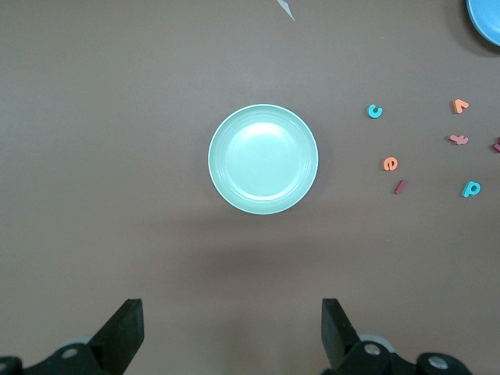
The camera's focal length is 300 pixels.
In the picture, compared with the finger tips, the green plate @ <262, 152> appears higher.
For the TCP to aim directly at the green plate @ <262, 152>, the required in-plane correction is 2.9 cm to the right and 9.7 cm up.
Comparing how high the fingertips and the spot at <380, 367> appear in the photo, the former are higher.
